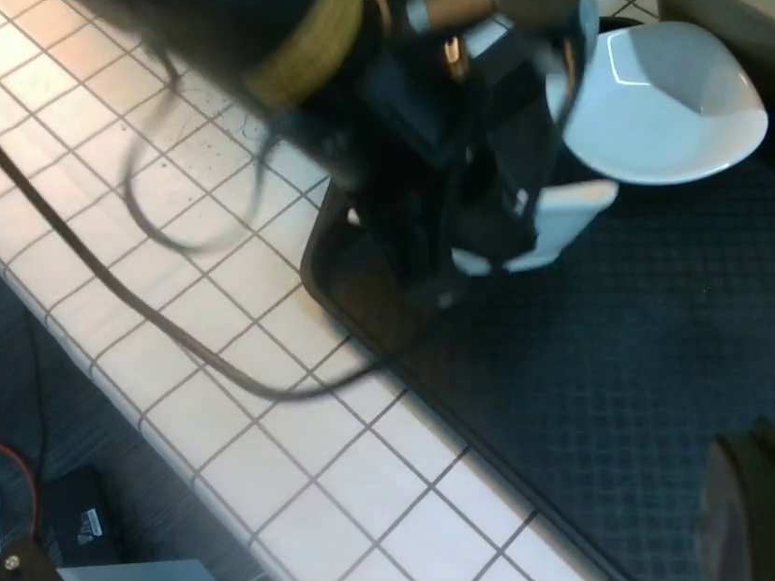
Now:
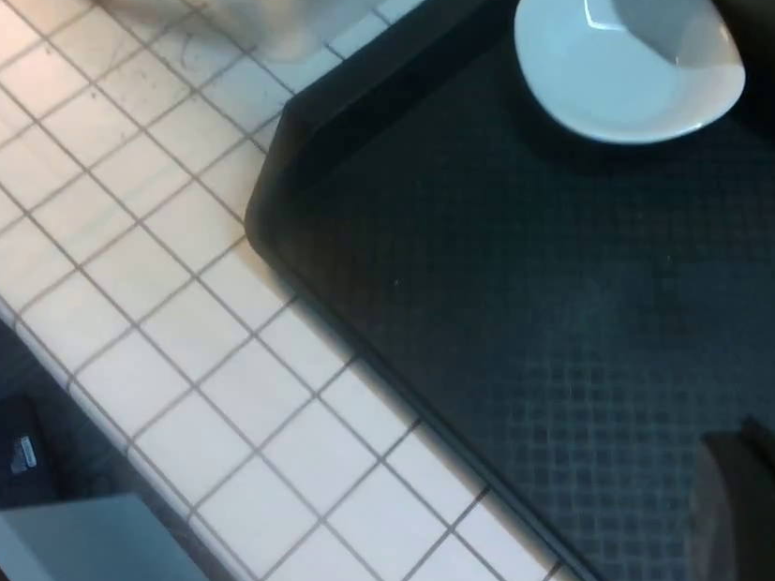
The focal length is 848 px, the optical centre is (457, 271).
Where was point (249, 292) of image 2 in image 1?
[305, 334]
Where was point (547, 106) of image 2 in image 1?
[580, 154]
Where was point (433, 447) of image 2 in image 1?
[482, 474]
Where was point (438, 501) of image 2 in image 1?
[487, 525]
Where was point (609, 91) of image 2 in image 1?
[639, 139]
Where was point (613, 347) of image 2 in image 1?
[652, 376]
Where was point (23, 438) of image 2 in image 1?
[90, 510]
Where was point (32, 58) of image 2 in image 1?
[108, 134]
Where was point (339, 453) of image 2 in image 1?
[392, 480]
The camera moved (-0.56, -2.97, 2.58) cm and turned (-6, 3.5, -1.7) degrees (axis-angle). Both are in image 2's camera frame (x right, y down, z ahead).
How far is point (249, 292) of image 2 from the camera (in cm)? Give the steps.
Same point in image 1: (305, 334)
Lens distortion: small
Corrected for the turn = (305, 334) rotated by (6, -3.5, 1.7) degrees = (251, 240)
Disparity in y = 240 - 292 = -52 px
Pixels from centre = 240 - 271 = -31 px
Depth = (focal length * move down - pixels from centre * move ahead) / disparity = (848 * (-2.97) - (-31) * 2.58) / (-52) = (-2518.56 - (-79.98)) / (-52) = -2438.58 / (-52) = 46.9 cm
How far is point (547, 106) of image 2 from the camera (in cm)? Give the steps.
Same point in image 1: (580, 154)
Lens distortion: small
Corrected for the turn = (580, 154) rotated by (6, -3.5, 1.7) degrees = (534, 66)
Disparity in y = 66 - 106 = -40 px
Pixels from centre = 66 - 271 = -205 px
Depth = (focal length * move down - pixels from centre * move ahead) / disparity = (848 * (-2.97) - (-205) * 2.58) / (-40) = (-2518.56 - (-528.9)) / (-40) = -1989.66 / (-40) = 49.7 cm
